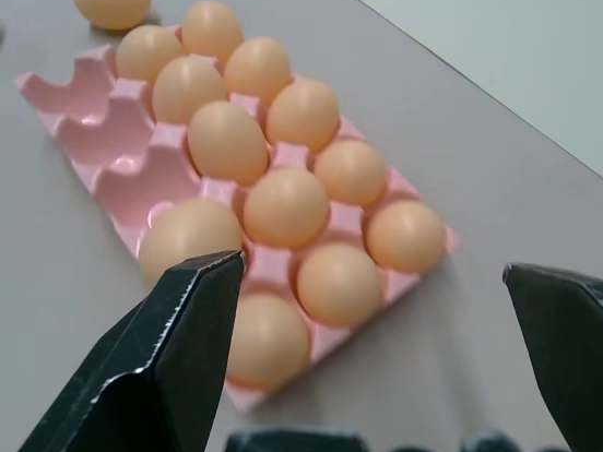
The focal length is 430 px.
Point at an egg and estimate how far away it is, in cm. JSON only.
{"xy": [292, 119], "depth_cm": 23.9}
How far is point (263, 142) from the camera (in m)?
0.234
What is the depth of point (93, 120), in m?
0.259
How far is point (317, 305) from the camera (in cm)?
19.1
